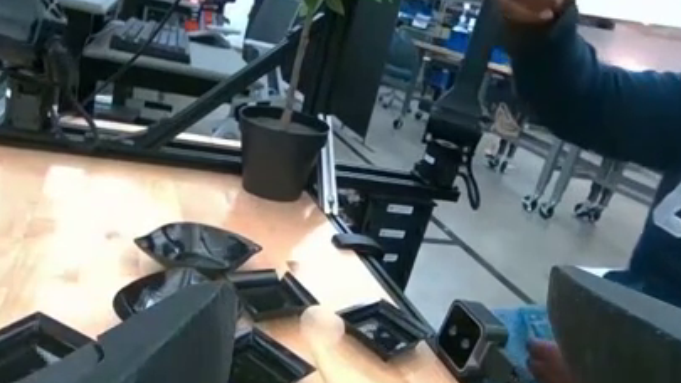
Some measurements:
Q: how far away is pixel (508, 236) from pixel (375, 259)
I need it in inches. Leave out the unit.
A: 94.7
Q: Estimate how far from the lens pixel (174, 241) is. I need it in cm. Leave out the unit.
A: 47.3
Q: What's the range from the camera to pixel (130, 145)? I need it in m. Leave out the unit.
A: 0.697
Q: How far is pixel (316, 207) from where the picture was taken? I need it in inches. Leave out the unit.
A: 28.5
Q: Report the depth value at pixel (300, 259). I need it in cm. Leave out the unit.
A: 56.2
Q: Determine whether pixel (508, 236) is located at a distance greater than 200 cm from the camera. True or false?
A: true
